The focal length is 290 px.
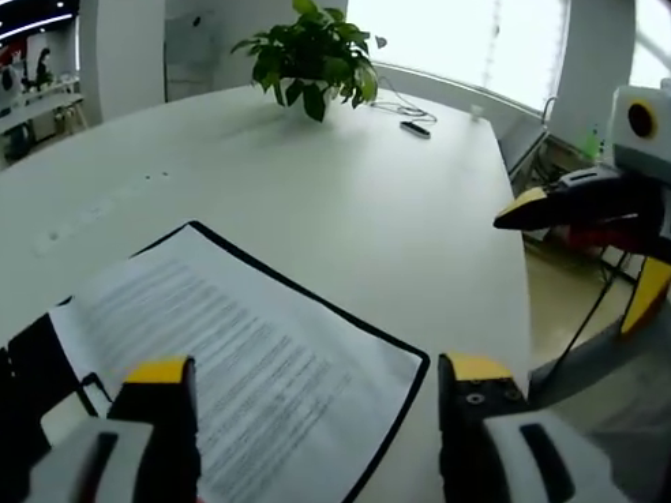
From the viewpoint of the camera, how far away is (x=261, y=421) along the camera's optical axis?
17.2 cm

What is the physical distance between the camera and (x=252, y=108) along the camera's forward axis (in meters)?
0.825

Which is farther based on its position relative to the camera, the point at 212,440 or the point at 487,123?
the point at 487,123

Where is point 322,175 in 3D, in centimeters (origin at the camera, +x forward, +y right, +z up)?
(49.1, -2.2, 13.4)

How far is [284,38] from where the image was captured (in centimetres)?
58.9

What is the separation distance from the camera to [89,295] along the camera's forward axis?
0.210 metres

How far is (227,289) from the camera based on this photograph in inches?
10.25

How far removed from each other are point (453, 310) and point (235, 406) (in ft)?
0.769

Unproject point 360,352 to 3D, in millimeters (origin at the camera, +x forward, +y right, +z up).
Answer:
(226, 21, -83)

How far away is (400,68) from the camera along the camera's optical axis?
6.130 ft

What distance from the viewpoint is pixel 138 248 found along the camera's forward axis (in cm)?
28.5

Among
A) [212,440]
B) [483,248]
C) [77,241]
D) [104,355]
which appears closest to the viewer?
[212,440]

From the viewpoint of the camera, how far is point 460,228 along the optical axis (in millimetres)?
422

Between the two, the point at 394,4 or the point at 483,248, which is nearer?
the point at 483,248

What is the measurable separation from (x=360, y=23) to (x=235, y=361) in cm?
248.2

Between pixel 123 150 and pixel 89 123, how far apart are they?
2.498 metres

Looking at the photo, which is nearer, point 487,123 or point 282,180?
point 282,180

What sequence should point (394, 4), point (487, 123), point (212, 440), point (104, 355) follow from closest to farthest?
point (212, 440), point (104, 355), point (487, 123), point (394, 4)

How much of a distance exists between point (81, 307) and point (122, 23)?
8.932ft

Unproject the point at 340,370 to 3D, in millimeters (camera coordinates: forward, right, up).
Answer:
(212, 5, -93)

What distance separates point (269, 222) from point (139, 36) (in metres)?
2.736

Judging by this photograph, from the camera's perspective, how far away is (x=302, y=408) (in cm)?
18.5

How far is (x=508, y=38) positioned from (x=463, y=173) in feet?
6.194
